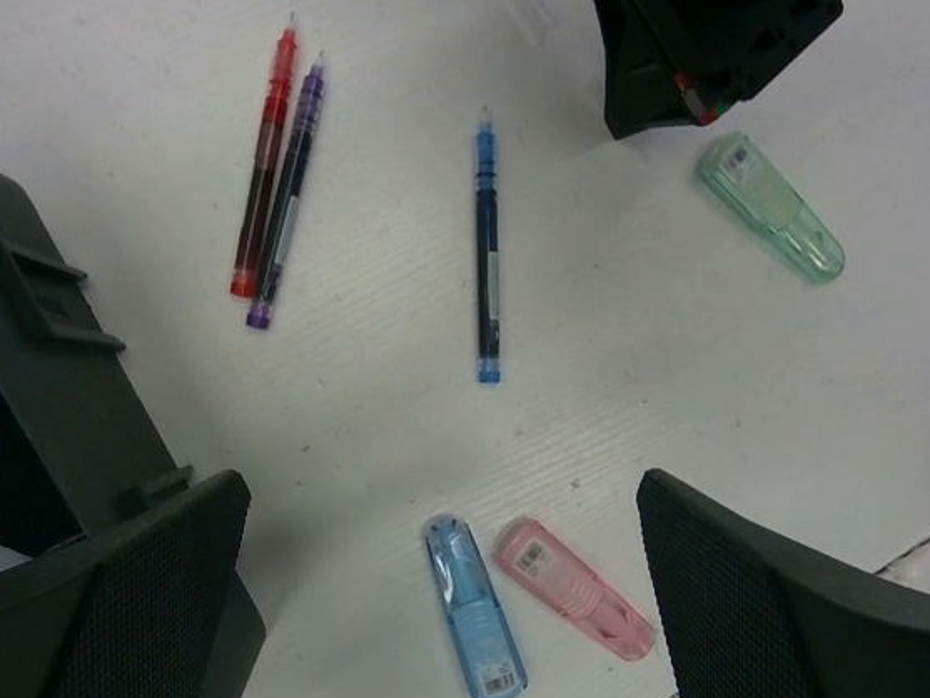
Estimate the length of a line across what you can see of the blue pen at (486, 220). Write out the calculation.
Real span ≈ 12.4 cm
Opposite edges: (485, 109), (489, 383)
Span in pixels = sqrt((489 - 485)^2 + (383 - 109)^2) = 274 px
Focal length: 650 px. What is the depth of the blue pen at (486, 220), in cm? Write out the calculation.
Depth = focal length * real span / span in pixels = 650 * 12.4 / 274 = 29.4 cm
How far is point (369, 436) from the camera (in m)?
0.29
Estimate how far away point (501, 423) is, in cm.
29.7
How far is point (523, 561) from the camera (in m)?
0.29
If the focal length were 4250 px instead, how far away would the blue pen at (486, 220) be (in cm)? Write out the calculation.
Depth = focal length * real span / span in pixels = 4250 * 12.4 / 274 = 192.3 cm
